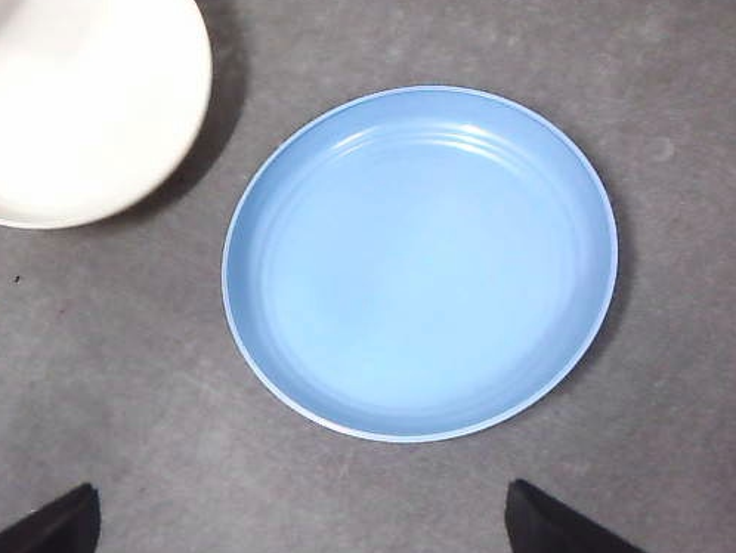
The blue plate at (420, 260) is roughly 199 mm across.
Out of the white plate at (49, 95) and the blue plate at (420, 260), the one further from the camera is the white plate.
